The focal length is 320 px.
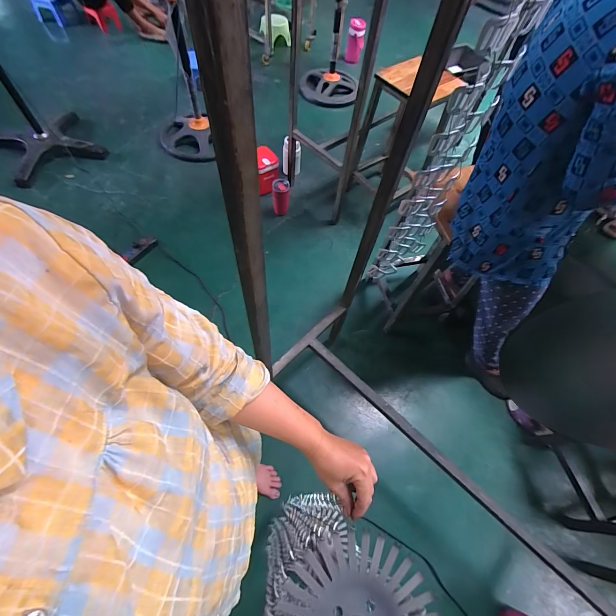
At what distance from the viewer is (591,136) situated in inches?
21.20

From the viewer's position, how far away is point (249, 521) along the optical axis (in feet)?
1.381

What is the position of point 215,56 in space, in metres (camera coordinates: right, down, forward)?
(-0.064, -0.174, 0.218)

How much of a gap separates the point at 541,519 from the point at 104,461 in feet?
4.905

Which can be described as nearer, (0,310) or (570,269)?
(0,310)

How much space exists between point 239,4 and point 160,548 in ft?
1.193

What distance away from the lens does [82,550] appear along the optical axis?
0.171 metres

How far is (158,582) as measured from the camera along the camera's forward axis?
20.5cm

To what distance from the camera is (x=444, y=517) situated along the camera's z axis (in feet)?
3.673

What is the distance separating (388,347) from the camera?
1366 mm

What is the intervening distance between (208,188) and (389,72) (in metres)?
1.008

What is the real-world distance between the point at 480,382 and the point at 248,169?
1354 millimetres

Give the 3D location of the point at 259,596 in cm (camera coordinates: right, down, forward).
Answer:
(-14.5, 86.1, 94.4)

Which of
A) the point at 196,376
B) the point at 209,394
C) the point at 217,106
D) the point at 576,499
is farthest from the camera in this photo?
the point at 576,499

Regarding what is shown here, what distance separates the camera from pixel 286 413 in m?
0.431

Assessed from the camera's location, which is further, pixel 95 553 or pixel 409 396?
pixel 409 396

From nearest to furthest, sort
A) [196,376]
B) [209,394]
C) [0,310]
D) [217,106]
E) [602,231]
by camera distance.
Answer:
[0,310] → [217,106] → [196,376] → [209,394] → [602,231]

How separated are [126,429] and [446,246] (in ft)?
3.048

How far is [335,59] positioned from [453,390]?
2254 millimetres

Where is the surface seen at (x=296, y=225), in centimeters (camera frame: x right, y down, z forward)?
(-5.9, -43.9, 168.5)

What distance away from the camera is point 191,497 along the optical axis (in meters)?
0.235

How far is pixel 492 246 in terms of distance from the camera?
32.25 inches

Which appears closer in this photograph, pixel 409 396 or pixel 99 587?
pixel 99 587
